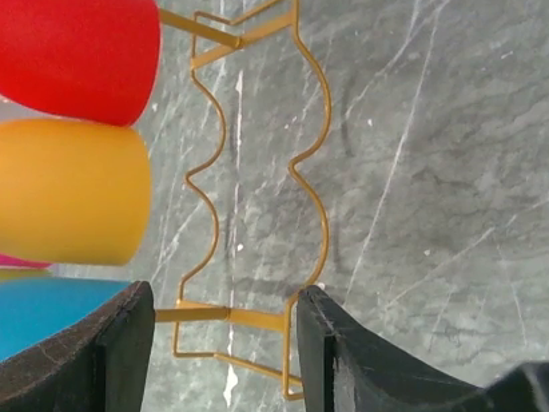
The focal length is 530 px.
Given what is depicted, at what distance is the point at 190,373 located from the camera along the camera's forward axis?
1.782 feet

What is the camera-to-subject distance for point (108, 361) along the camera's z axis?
3.96 inches

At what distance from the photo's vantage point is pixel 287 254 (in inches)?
17.71

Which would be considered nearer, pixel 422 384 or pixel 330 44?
pixel 422 384

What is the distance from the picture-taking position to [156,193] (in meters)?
0.636

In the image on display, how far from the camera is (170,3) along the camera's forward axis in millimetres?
657

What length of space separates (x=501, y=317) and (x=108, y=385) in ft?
0.869

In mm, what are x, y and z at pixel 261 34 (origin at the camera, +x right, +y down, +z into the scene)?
(-13, -162, 504)

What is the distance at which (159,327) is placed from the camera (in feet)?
1.973

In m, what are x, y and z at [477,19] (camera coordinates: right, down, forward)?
(0.127, -0.117, 0.340)

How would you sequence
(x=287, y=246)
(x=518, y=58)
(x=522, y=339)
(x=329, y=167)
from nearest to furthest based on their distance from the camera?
(x=522, y=339), (x=518, y=58), (x=329, y=167), (x=287, y=246)

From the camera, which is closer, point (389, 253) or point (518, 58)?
point (518, 58)

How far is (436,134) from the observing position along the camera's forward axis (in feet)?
1.159

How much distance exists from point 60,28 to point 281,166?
0.783 feet

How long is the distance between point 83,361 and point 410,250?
29.6cm

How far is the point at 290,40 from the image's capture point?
476mm

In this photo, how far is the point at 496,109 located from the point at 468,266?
3.79 inches

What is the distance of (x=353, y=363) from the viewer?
0.085 metres

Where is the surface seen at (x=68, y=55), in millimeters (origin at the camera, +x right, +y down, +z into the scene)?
(-107, -78, 270)

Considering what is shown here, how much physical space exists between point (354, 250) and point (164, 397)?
31.6 centimetres

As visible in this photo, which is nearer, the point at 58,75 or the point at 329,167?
the point at 58,75

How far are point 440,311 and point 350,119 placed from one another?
160 mm

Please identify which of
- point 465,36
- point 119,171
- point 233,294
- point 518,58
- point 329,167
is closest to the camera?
point 119,171
